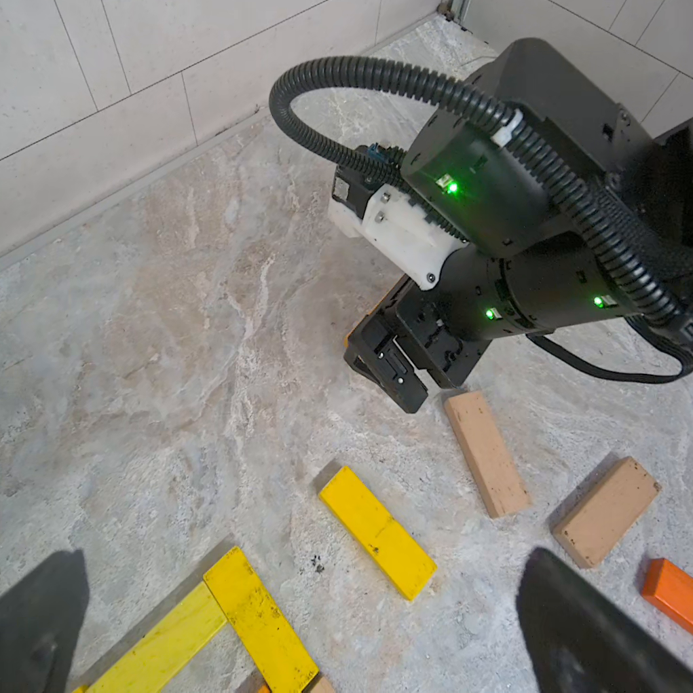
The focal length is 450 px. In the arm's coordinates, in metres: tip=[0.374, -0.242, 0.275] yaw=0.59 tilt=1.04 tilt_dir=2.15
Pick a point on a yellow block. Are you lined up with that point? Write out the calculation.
Yellow block: at (359, 510)
Going straight down, the gripper lands at: (291, 601)
Error right in the picture ≈ 0.048 m
Error up in the picture ≈ 0.052 m
Picture right, in the arm's axes = (cos(yaw), sin(yaw)) = (cos(0.59), sin(0.59)) = (0.831, 0.556)
Picture up, in the arm's axes = (-sin(yaw), cos(yaw)) = (-0.556, 0.831)
Move = error right × picture right + error up × picture up = 0.048 × (0.831, 0.556) + 0.052 × (-0.556, 0.831) = (0.011, 0.070) m
Goal = tip + move = (0.374, -0.242) + (0.011, 0.070) = (0.385, -0.172) m
Distance to move = √(0.011² + 0.070²) = 0.071 m
Lined up (within 0.02 m)? 0.071 ≥ 0.02, so no
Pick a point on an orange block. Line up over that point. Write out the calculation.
Orange block: at (689, 603)
Going straight down, the gripper lands at: (291, 601)
Error right in the picture ≈ 0.279 m
Error up in the picture ≈ -0.002 m
Picture right, in the arm's axes = (cos(yaw), sin(yaw)) = (cos(0.59), sin(0.59)) = (0.831, 0.556)
Picture up, in the arm's axes = (-sin(yaw), cos(yaw)) = (-0.556, 0.831)
Move = error right × picture right + error up × picture up = 0.279 × (0.831, 0.556) + (-0.002) × (-0.556, 0.831) = (0.233, 0.153) m
Goal = tip + move = (0.374, -0.242) + (0.233, 0.153) = (0.607, -0.089) m
Distance to move = √(0.233² + 0.153²) = 0.279 m
Already lined up (within 0.02 m)? 0.279 ≥ 0.02, so no
